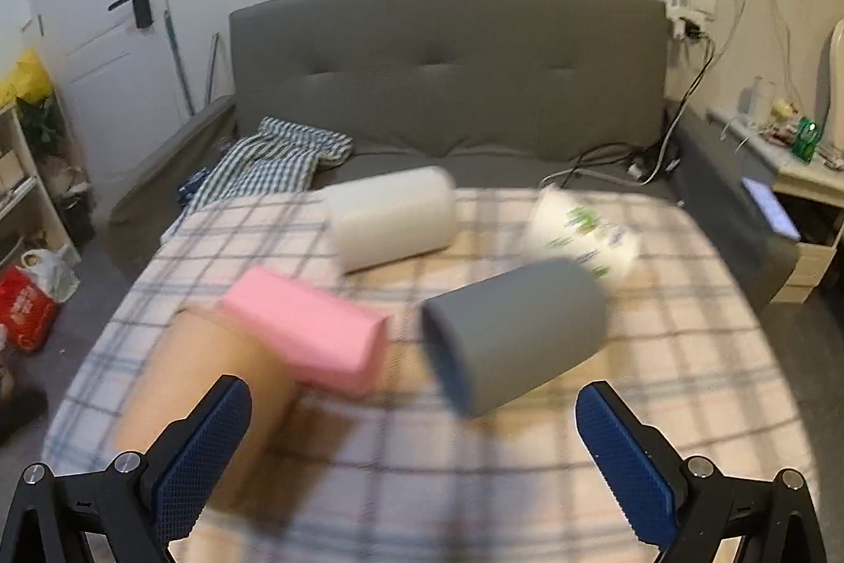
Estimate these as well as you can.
From the viewpoint of someone standing in front of the camera but facing toward the lens, on which side, right or left, does the pink box-shaped cup at pixel x=332, y=343 sit relative to the white cup at pixel x=568, y=229? right
In the camera image, is it false that the pink box-shaped cup at pixel x=332, y=343 isn't on the grey cup at pixel x=498, y=338's right? no
